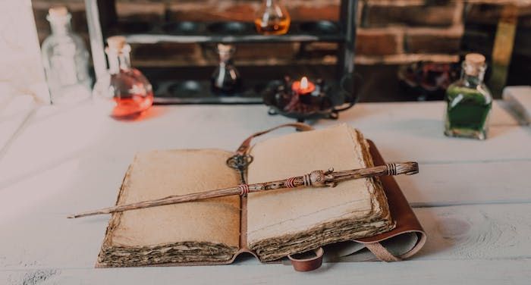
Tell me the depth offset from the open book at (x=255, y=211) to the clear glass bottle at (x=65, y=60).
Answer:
Roughly 36.4 cm farther from the camera.
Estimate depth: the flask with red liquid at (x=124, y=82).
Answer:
Estimated at 122.6 cm.
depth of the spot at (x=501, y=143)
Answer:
It's roughly 117.0 cm from the lens.
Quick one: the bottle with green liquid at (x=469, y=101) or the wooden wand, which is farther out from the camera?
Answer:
The bottle with green liquid sits farther back.
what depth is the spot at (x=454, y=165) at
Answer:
111.7 cm from the camera.
